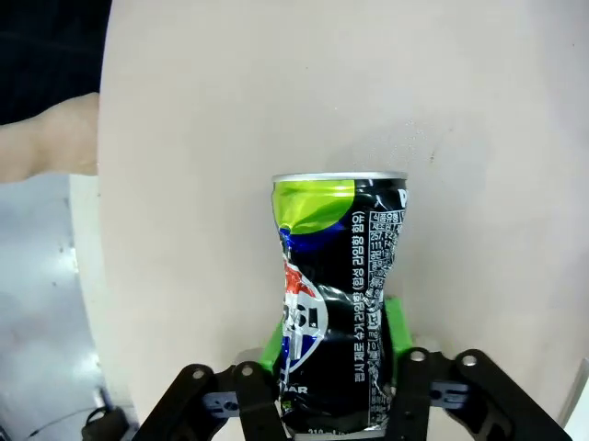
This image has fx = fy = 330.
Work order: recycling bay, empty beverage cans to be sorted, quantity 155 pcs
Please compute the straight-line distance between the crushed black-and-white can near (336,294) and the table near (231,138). Roughly 90 mm.
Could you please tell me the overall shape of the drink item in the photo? a dented cylinder
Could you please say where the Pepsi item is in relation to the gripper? between the gripper's jaws
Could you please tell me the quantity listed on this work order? 155 pcs
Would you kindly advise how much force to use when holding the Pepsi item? a light, gentle grip
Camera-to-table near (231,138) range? Roughly 148 mm.
